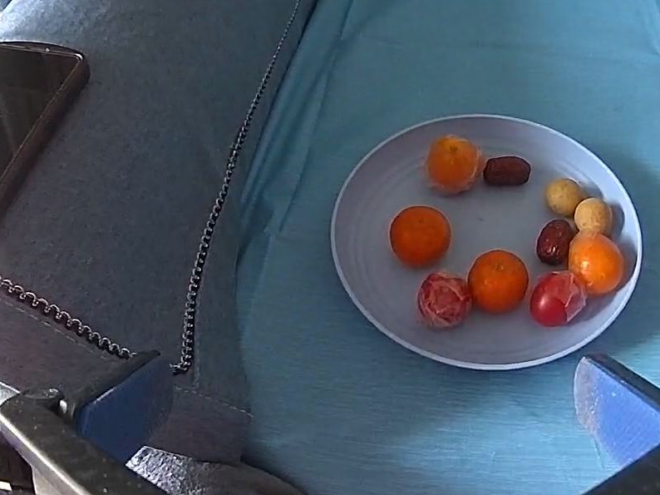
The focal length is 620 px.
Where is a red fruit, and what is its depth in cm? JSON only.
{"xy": [559, 296], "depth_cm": 34.4}
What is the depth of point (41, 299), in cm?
24.3
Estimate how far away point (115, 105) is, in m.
0.31
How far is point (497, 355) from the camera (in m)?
0.34
